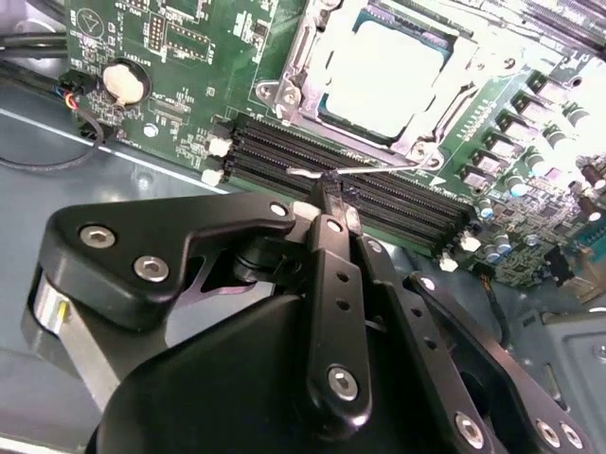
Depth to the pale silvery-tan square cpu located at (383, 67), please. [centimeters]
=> The pale silvery-tan square cpu located at (383, 67) has a depth from the camera of 16.1 cm.
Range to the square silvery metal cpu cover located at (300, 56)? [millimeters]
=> In this image, the depth of the square silvery metal cpu cover located at (300, 56) is roughly 163 mm.
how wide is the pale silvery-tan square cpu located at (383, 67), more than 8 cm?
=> no
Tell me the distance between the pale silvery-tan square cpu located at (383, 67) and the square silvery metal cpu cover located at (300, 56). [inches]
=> The direct distance between the pale silvery-tan square cpu located at (383, 67) and the square silvery metal cpu cover located at (300, 56) works out to 1.4 in.
